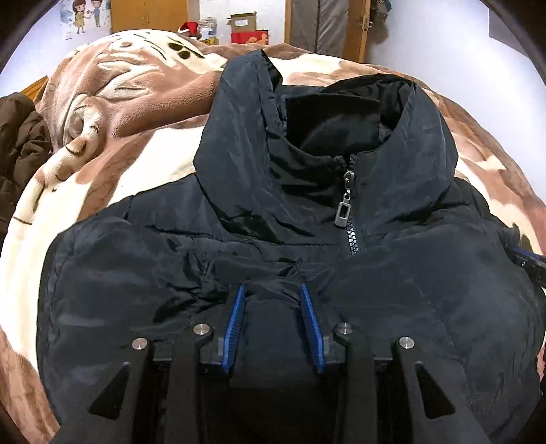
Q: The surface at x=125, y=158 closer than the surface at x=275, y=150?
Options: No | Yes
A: No
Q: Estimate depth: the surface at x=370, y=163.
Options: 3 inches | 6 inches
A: 6 inches
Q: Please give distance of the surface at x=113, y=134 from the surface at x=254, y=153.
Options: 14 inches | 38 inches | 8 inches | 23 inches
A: 14 inches
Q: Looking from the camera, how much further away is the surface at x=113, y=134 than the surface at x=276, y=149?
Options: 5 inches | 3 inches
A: 5 inches
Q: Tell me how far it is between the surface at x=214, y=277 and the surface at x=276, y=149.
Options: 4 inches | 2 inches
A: 4 inches
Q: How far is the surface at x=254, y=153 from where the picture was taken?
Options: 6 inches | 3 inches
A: 6 inches
